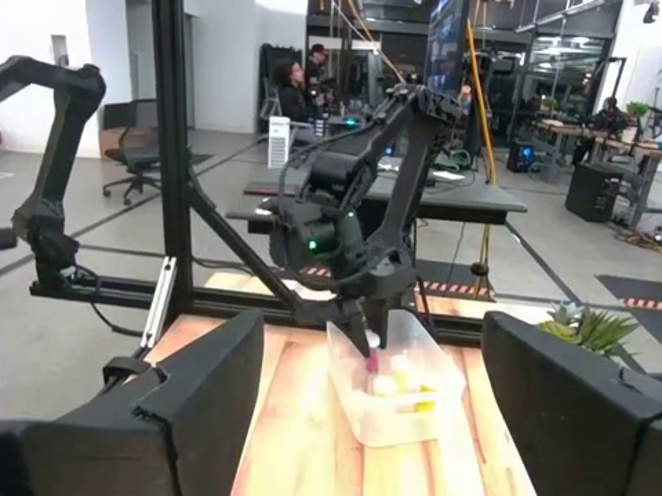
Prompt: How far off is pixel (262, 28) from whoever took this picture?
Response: 5.42 m from the camera.

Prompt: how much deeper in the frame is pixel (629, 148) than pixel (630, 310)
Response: It's 1.56 m farther away.

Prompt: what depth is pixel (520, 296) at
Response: 2.84 m from the camera.

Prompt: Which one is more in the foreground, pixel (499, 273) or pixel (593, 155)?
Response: Pixel (499, 273) is closest.

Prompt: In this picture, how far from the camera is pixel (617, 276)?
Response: Close to 3.27 m.

